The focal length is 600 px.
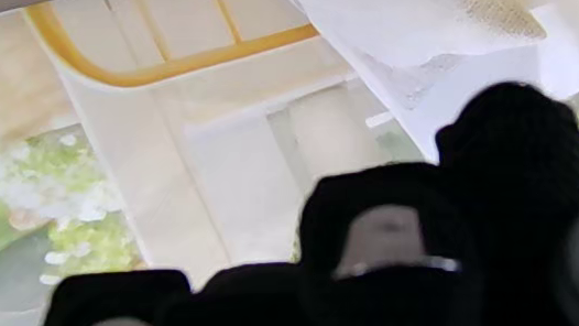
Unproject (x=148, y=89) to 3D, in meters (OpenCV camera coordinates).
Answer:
(-0.089, -0.048, 0.403)

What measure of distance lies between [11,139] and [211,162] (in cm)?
11.7

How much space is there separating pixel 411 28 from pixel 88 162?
0.259 m

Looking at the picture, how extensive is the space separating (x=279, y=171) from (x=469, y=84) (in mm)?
181

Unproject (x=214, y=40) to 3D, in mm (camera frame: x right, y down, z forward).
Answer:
(-50, -85, 423)

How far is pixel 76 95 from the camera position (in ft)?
1.278

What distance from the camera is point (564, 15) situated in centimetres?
53.1

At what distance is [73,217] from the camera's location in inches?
14.73

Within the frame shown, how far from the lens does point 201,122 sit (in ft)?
1.345

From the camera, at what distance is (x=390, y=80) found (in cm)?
45.8

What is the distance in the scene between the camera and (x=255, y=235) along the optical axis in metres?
0.410

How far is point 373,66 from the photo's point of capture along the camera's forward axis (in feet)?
1.491

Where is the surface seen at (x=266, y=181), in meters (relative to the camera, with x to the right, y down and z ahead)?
(-0.014, 0.012, 0.419)

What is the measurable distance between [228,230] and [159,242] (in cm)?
4.4

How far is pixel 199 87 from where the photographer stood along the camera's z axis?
413 mm

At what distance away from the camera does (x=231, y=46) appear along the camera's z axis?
42.6cm
